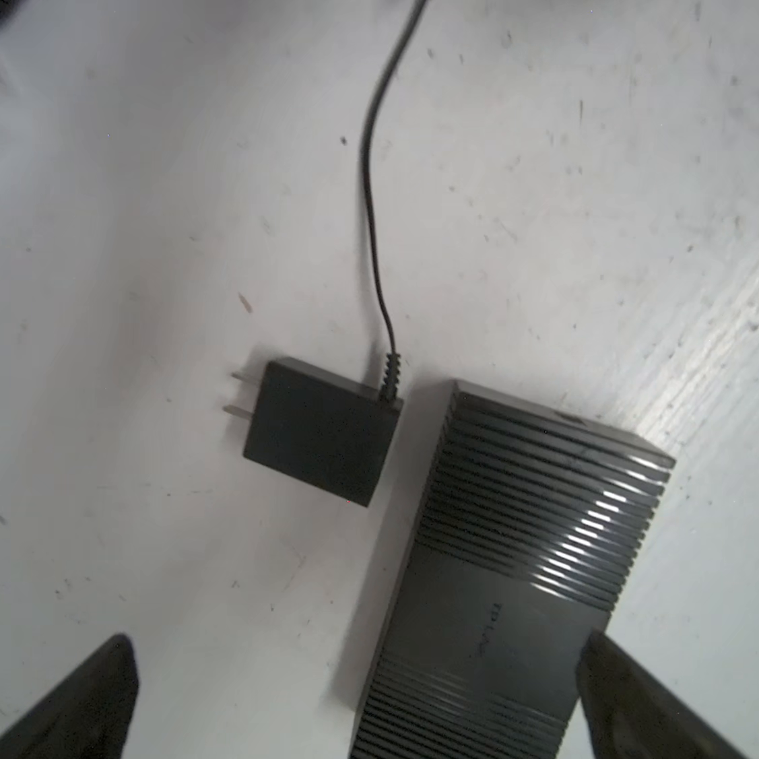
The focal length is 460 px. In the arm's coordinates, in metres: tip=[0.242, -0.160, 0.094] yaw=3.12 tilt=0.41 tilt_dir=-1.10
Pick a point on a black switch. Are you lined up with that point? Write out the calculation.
Black switch: at (500, 580)
Spot straight below the gripper: (393, 508)
Offset right in the image: about 0.038 m
Offset up in the image: about -0.012 m
Image right, in the arm's axes = (cos(yaw), sin(yaw)) = (cos(3.12), sin(3.12)) = (-1.000, 0.022)
Image up, in the arm's axes = (-sin(yaw), cos(yaw)) = (-0.022, -1.000)
Move = offset right * image right + offset up * image up = 0.038 * (-1.000, 0.022) + (-0.012) * (-0.022, -1.000) = (-0.038, 0.013) m
New position = tip + move = (0.242, -0.160) + (-0.038, 0.013) = (0.204, -0.147) m
Length of the move = sqrt((-0.038)^2 + 0.013^2) = 0.040 m
Lined up (within 0.02 m)? 0.040 >= 0.02, so no
